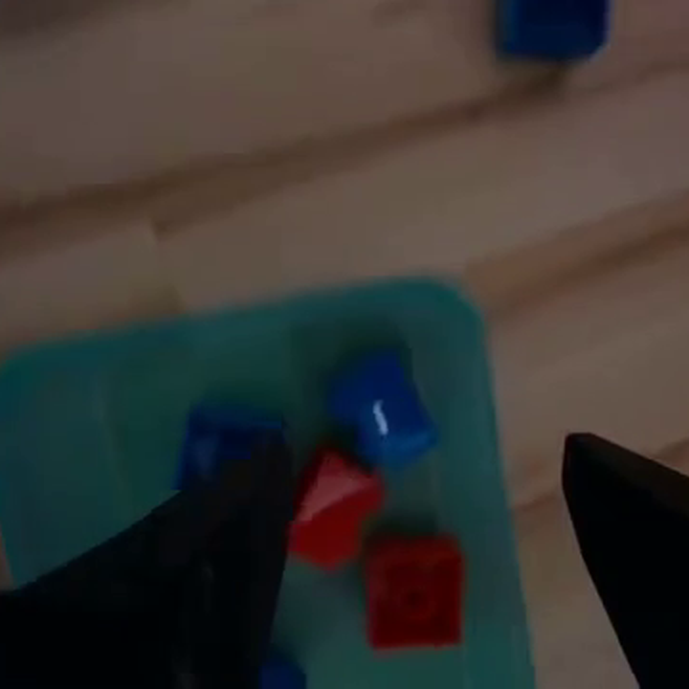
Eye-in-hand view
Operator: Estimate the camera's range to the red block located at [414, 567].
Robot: 8.3 inches
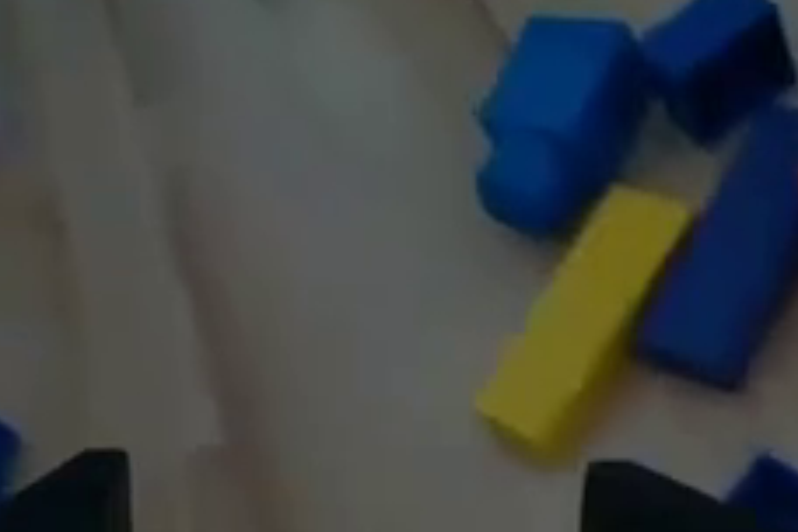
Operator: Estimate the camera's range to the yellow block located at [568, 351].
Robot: 11.5 inches
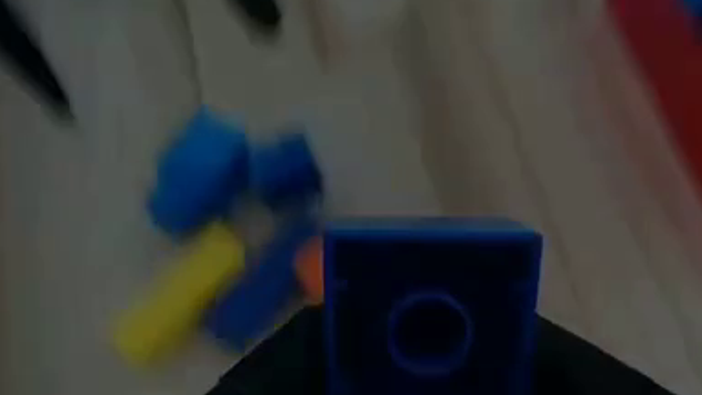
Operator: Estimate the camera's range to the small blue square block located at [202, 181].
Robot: 11.5 inches
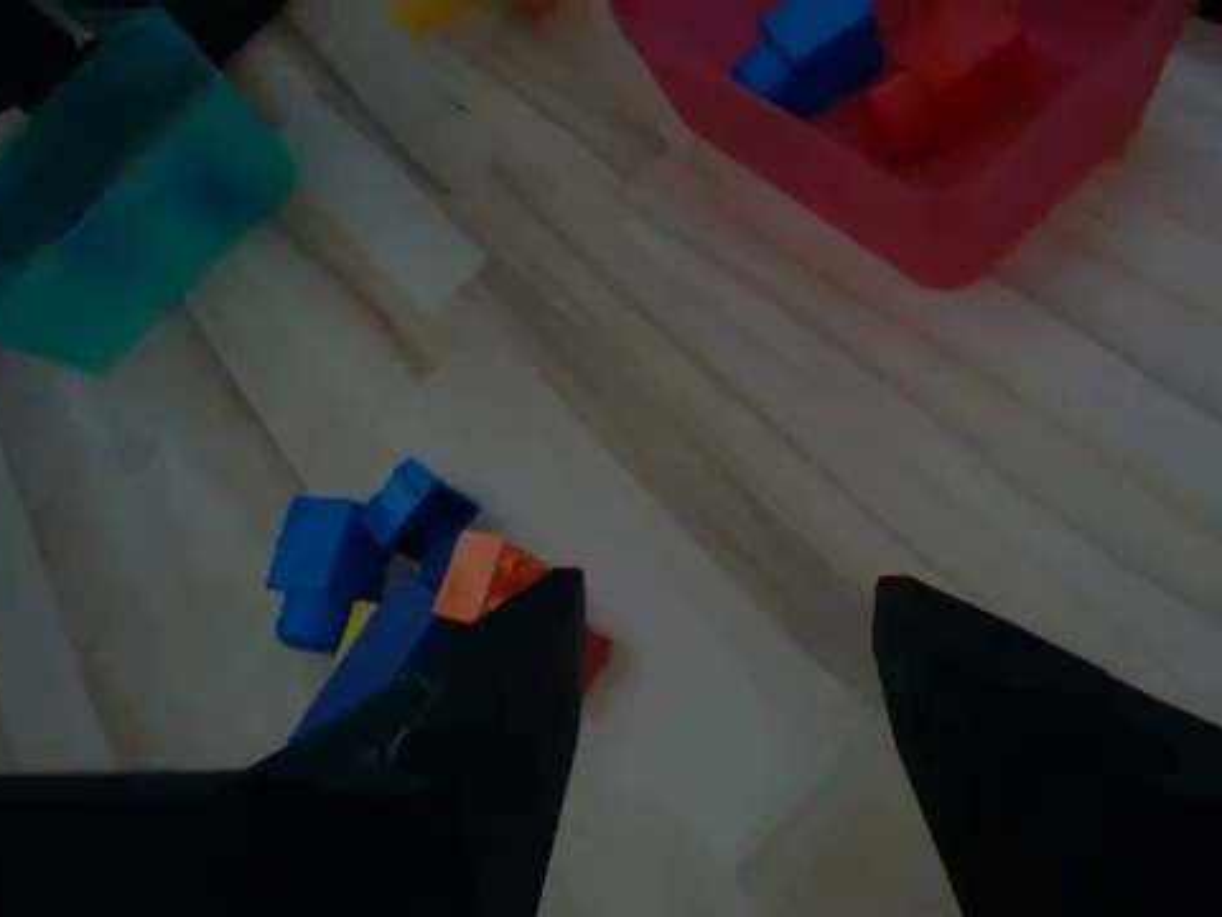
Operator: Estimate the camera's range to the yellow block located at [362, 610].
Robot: 12.6 inches
